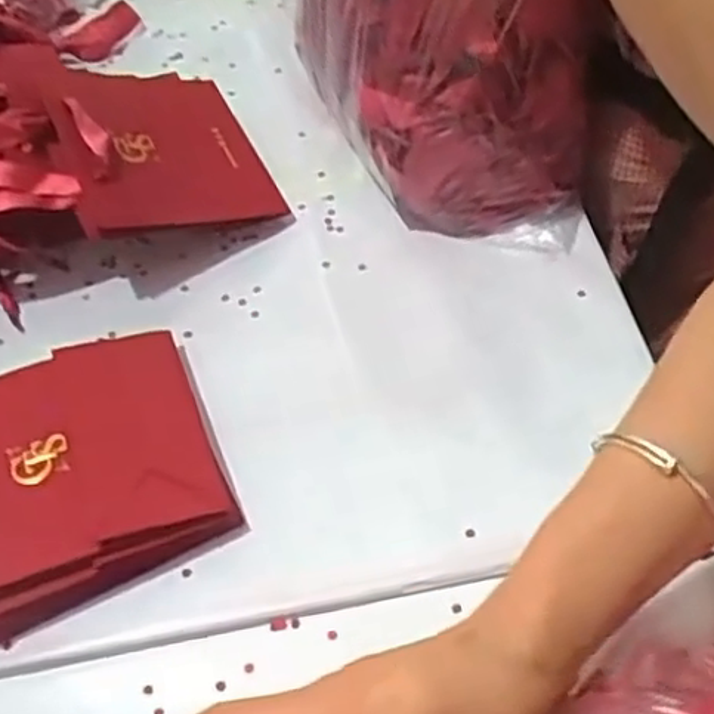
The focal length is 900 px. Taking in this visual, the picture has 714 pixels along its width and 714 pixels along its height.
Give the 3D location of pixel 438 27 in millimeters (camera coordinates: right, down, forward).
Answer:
(48, -192, 521)

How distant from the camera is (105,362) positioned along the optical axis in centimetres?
54.4

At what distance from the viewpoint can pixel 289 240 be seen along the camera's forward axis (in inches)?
24.61

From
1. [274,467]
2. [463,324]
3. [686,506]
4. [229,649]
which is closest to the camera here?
[686,506]

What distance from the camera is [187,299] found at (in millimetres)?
595

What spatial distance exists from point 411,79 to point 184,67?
0.954ft

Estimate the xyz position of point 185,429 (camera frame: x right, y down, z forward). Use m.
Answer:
(-0.098, 0.042, 0.525)

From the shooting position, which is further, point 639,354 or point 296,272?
point 296,272

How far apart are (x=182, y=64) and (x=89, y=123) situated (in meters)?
0.211

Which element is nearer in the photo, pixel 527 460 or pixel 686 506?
pixel 686 506

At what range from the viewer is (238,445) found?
1.706 feet

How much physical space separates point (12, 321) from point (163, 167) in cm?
14.0

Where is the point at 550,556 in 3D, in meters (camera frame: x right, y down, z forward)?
(0.066, 0.068, 0.303)

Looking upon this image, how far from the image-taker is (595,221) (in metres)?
0.642

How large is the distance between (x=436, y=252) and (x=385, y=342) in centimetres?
8.4

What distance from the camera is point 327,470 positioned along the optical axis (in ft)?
1.678

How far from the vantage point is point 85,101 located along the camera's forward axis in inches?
24.09

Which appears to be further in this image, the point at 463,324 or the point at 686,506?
the point at 463,324

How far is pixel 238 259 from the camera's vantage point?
0.619m

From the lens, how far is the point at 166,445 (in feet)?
1.683

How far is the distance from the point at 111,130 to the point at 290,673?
14.32 inches

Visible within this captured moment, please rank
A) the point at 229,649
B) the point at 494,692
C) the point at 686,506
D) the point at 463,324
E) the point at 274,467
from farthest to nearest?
the point at 463,324
the point at 274,467
the point at 229,649
the point at 686,506
the point at 494,692

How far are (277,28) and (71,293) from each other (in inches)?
12.85
